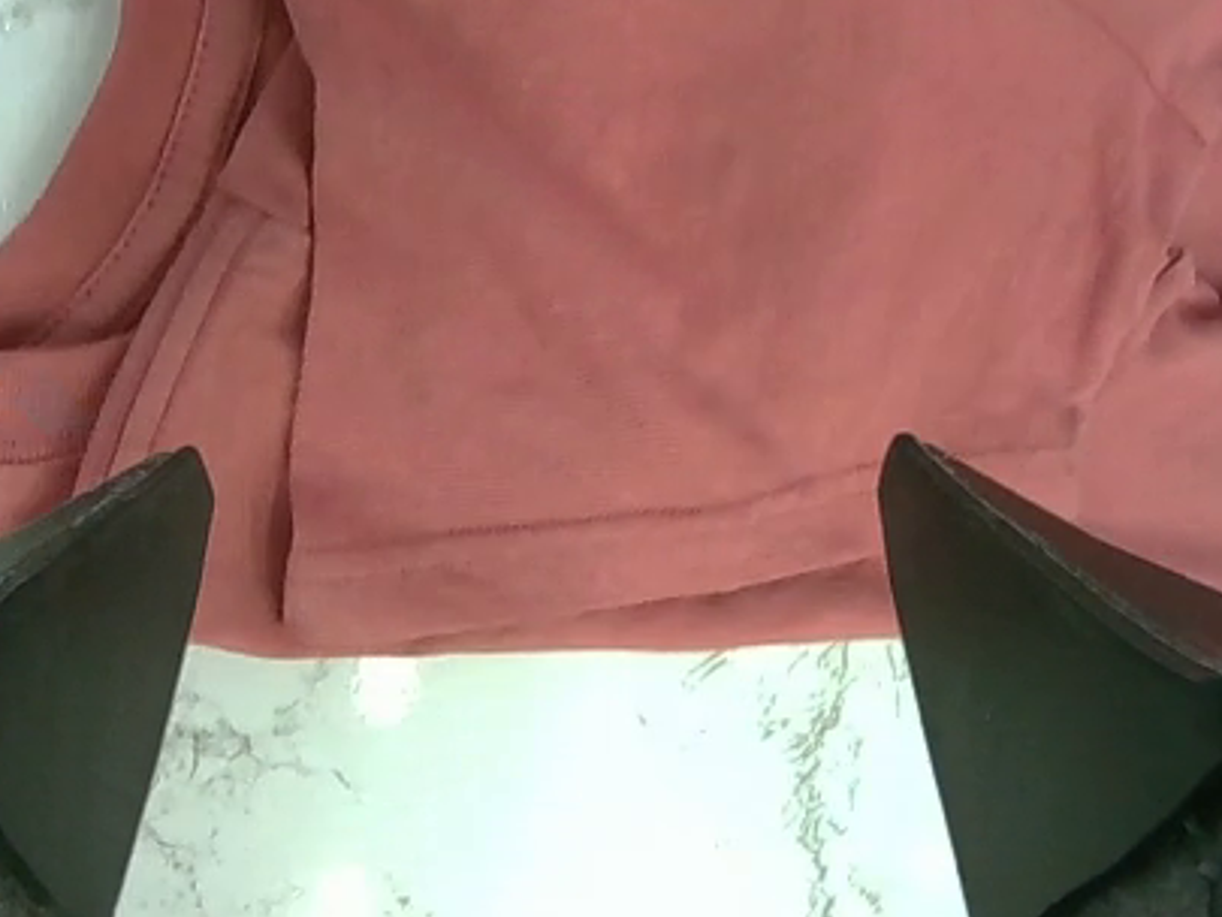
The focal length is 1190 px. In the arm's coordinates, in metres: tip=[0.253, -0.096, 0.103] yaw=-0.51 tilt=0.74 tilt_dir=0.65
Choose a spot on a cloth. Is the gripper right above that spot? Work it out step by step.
Cloth: pixel (710, 40)
Spot straight below the gripper: (389, 332)
Error right in the picture ≈ 0.070 m
Error up in the picture ≈ 0.055 m
Picture right, in the arm's axes = (cos(yaw), sin(yaw)) = (cos(-0.51), sin(-0.51)) = (0.873, -0.488)
Picture up, in the arm's axes = (-sin(yaw), cos(yaw)) = (0.488, 0.873)
Move = error right · picture right + error up · picture up = 0.070 · (0.873, -0.488) + 0.055 · (0.488, 0.873) = (0.088, 0.014) m
New position = tip + move = (0.253, -0.096) + (0.088, 0.014) = (0.341, -0.082) m
Distance to move = √(0.088² + 0.014²) = 0.089 m
Lined up (within 0.02 m)? 0.089 ≥ 0.02, so no
